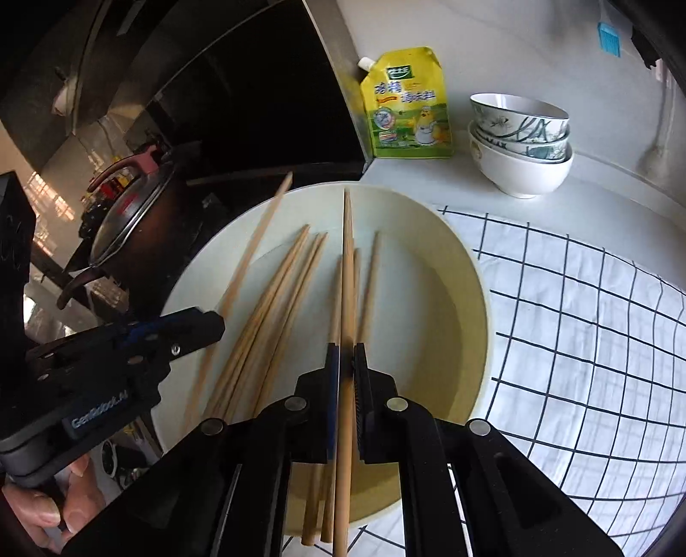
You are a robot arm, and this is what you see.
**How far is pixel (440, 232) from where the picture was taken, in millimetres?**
182

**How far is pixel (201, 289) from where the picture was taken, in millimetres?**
264

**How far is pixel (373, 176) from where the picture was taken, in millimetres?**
363

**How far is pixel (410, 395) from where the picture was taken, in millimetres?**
175

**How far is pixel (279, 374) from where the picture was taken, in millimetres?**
214

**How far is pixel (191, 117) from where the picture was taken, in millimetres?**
404

